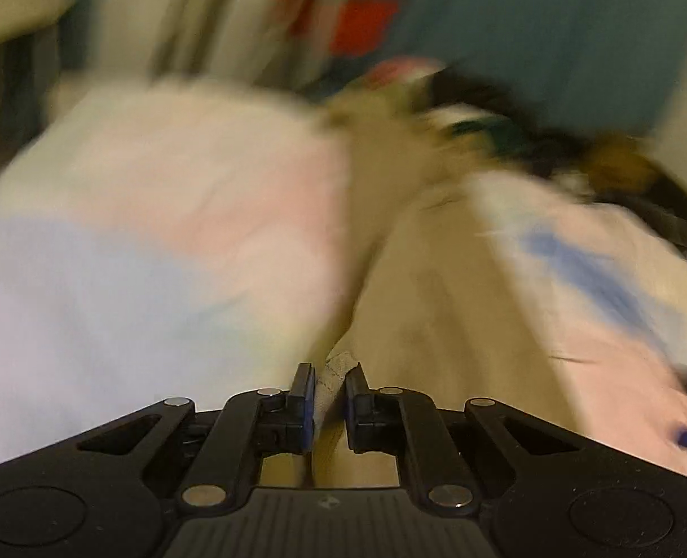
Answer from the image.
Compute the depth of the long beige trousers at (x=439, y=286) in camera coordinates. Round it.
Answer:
Roughly 41 cm from the viewpoint.
